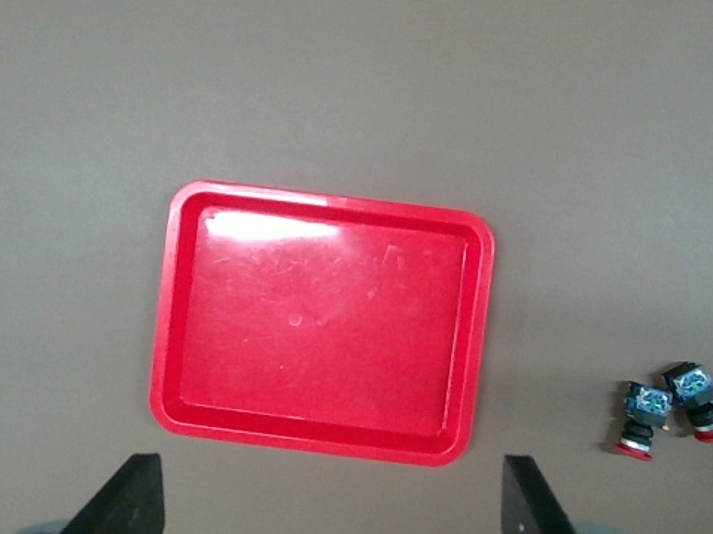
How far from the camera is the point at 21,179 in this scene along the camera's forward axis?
62.4 centimetres

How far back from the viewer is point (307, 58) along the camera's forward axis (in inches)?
24.15

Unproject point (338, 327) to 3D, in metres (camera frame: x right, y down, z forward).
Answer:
(-0.019, 0.065, 0.618)

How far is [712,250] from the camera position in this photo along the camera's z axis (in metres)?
0.61

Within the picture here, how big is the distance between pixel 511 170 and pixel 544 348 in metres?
0.20

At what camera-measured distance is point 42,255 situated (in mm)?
626

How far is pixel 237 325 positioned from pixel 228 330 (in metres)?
0.01

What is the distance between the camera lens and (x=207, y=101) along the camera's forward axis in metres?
0.62

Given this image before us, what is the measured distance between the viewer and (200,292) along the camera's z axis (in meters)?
0.62

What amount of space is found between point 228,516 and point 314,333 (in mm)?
223

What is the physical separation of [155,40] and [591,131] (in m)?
0.47

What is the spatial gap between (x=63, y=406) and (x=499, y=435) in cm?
47.5

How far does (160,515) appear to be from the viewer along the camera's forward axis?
0.491 feet

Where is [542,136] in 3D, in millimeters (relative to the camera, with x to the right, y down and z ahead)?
(198, -139, 609)

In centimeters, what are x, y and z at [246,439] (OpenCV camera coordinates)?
(-11.4, 17.9, 59.8)

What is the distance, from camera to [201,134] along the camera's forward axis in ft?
2.03

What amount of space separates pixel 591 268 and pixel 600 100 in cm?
17.9

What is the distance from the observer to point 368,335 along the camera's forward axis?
0.62 m
